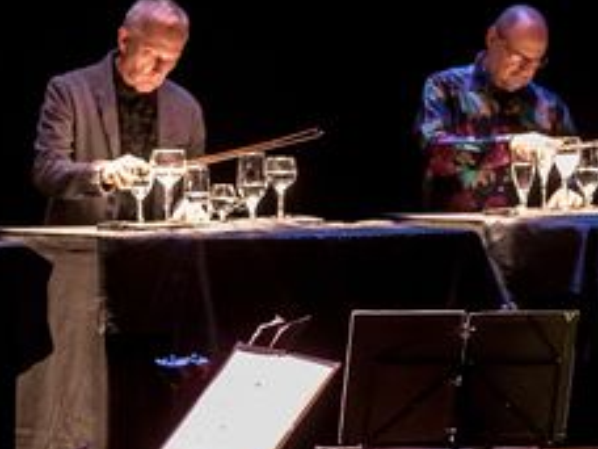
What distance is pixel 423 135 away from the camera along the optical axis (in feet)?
50.2

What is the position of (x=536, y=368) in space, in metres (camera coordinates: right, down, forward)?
(0.54, 0.33, 11.99)

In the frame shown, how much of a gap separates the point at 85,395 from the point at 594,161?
2115 millimetres

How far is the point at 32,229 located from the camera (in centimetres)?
1386

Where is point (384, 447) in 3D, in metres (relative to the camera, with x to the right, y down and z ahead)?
(0.19, 0.51, 11.94)

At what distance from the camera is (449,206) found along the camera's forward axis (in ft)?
50.0

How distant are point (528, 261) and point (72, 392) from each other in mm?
1427

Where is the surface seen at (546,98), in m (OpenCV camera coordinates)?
(0.74, -0.38, 15.66)

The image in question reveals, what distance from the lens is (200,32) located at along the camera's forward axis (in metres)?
17.1

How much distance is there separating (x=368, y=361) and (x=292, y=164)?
261cm

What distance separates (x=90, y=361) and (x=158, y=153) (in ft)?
2.26

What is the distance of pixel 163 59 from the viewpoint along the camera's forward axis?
48.2ft

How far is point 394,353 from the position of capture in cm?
1183

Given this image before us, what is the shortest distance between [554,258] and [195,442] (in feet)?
11.9

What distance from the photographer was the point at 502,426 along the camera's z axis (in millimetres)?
11986

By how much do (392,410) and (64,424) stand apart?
83.9 inches

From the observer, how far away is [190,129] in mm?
15049

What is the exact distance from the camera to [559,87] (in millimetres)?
18108
